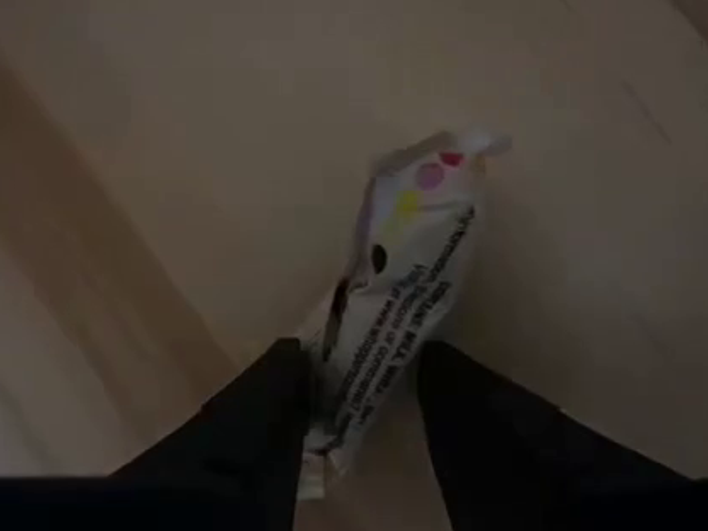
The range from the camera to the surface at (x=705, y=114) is 3.9 inches.
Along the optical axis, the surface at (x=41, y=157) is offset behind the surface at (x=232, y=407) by 1.7 inches.
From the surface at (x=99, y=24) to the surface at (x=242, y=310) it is 2.7 inches.
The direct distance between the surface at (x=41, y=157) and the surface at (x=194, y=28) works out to 1.7 inches.
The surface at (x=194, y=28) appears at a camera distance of 4.4 inches.
